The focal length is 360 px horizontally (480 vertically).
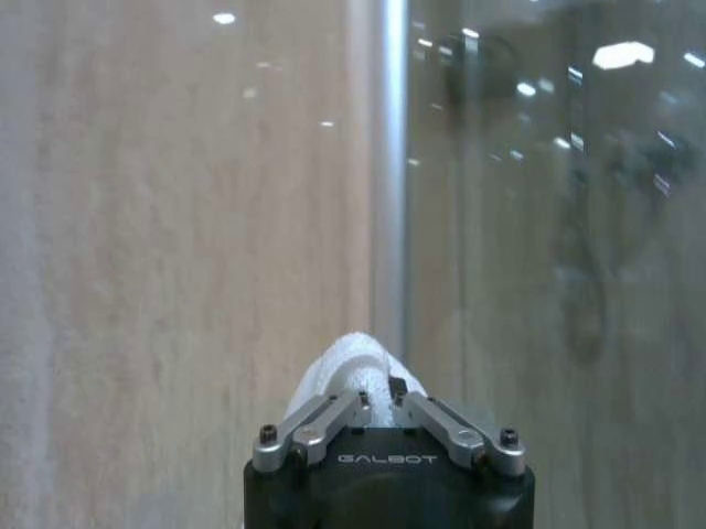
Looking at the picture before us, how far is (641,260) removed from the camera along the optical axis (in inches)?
15.54

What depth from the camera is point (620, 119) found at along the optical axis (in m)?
0.41

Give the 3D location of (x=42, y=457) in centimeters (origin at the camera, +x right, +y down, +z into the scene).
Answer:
(-12.3, 5.6, 14.1)

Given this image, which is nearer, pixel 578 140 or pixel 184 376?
pixel 184 376

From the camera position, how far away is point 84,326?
0.15m

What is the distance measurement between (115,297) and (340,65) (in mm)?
313

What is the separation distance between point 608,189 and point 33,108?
494mm

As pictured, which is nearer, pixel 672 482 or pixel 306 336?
pixel 306 336

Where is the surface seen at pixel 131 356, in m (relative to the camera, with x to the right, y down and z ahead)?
(-0.109, 0.032, 0.174)

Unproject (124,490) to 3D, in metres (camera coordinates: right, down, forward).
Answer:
(-0.110, 0.079, 0.170)

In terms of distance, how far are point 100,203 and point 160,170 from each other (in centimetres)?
3.5

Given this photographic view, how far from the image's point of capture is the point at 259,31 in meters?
0.27

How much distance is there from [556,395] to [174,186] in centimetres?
41.3

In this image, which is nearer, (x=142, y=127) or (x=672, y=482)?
(x=142, y=127)

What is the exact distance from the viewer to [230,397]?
0.767 feet

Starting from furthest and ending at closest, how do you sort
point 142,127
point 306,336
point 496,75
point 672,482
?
point 496,75, point 672,482, point 306,336, point 142,127

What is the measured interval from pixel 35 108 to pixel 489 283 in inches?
16.52

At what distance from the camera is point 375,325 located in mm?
456

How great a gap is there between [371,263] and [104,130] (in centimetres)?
33.0

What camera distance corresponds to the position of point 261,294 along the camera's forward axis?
26.5cm

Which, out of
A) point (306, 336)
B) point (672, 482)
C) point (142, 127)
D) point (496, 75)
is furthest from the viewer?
point (496, 75)

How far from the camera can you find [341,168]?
1.310ft

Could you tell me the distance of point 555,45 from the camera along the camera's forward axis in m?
0.45
